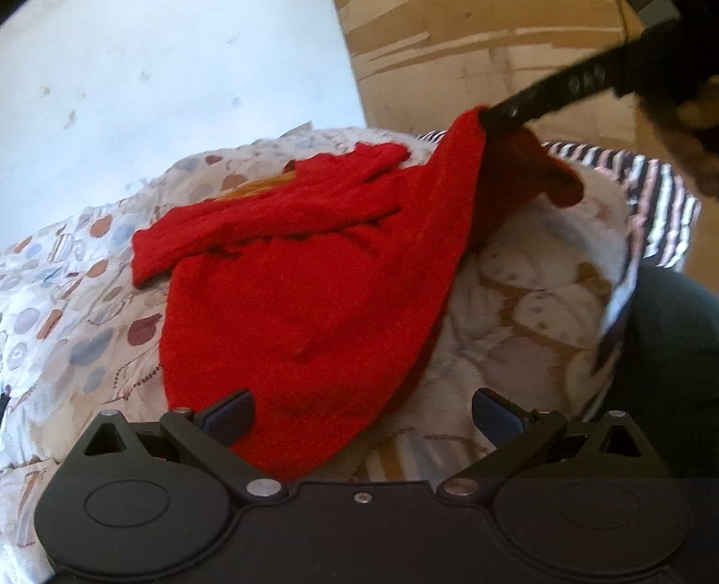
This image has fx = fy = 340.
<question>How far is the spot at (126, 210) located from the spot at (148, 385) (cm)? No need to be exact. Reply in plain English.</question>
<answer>The 3D distance between the spot at (126, 210) and the spot at (148, 385) comes to 53 cm.</answer>
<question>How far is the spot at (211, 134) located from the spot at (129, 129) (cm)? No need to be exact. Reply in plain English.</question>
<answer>The 3D distance between the spot at (211, 134) and the spot at (129, 129) comes to 40 cm.</answer>
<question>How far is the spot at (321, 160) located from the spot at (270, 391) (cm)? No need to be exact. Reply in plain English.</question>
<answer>The 3D distance between the spot at (321, 160) and the spot at (270, 391) comes to 51 cm.</answer>
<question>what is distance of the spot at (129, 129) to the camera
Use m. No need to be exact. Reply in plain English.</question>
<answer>The depth of the spot at (129, 129) is 1.04 m.</answer>
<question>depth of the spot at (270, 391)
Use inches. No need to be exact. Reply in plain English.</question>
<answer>The spot at (270, 391) appears at a camera distance of 6 in.</answer>
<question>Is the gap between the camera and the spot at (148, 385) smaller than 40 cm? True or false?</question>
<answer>True.</answer>
